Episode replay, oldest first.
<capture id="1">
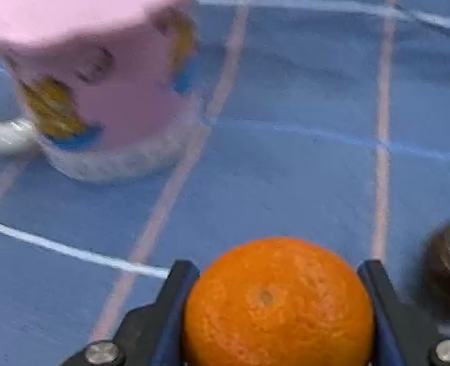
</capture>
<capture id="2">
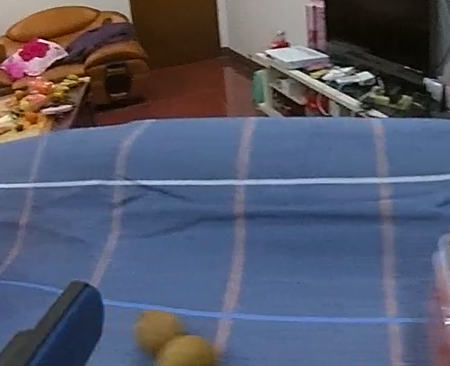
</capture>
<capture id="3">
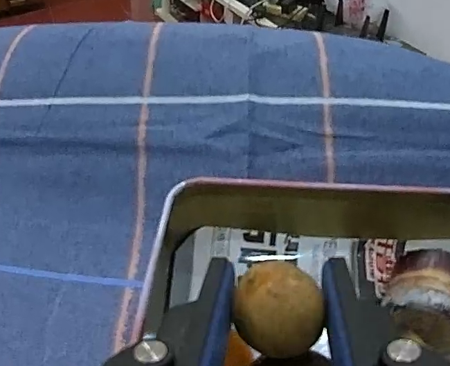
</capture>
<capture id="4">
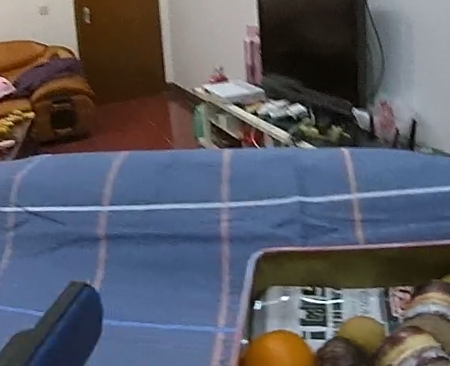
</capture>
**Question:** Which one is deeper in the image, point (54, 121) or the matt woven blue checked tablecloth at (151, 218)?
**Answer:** point (54, 121)

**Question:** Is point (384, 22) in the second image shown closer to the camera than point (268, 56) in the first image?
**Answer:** No.

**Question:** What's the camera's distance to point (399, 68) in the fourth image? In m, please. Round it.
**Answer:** 1.44

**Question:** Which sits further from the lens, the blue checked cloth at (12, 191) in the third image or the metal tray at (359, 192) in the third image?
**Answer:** blue checked cloth

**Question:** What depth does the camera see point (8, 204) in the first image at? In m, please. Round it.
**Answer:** 0.19

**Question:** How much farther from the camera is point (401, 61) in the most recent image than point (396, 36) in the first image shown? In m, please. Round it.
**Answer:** 1.20

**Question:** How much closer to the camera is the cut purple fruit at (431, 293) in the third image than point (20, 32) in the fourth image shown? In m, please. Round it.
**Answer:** 3.52

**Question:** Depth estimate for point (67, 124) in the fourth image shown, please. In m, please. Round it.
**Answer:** 3.12

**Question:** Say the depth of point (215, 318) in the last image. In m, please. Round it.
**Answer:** 0.25

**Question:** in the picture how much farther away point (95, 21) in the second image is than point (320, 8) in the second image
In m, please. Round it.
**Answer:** 1.44

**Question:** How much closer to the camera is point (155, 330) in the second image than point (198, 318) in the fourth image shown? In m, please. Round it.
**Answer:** 0.05

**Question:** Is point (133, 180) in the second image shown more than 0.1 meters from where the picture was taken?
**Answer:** Yes.

